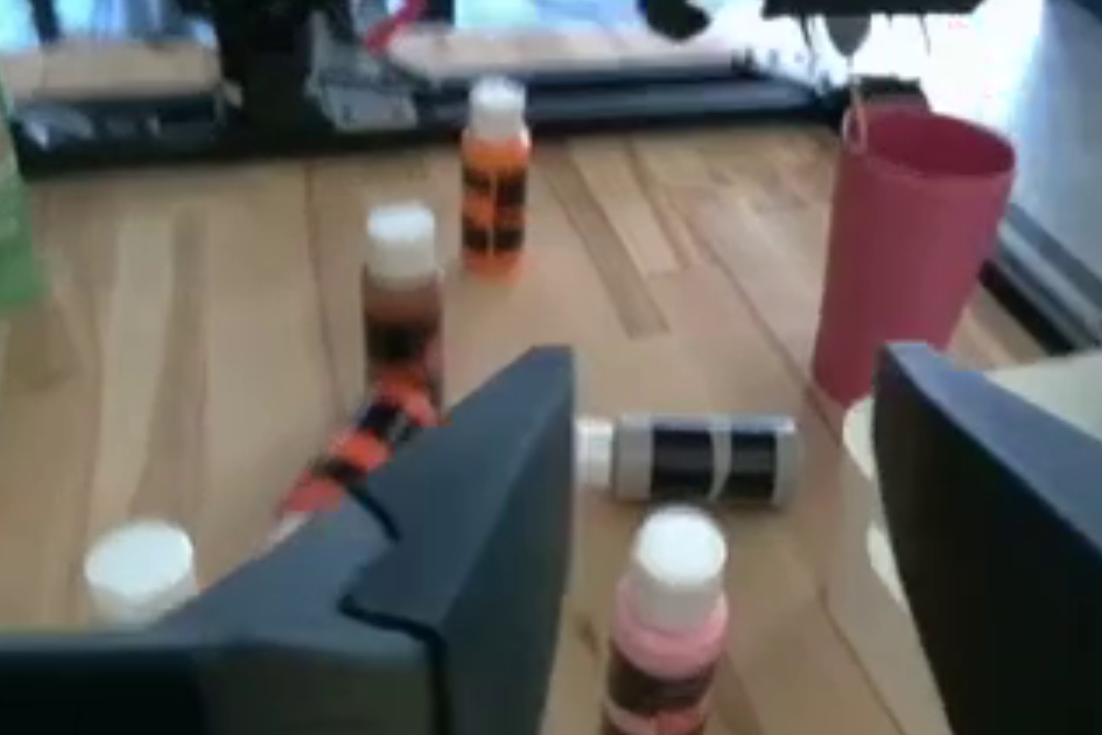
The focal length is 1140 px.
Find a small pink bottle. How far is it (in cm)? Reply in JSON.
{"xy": [666, 635], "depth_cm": 32.3}
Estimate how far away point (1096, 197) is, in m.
2.52
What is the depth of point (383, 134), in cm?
69.5
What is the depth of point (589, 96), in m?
0.77
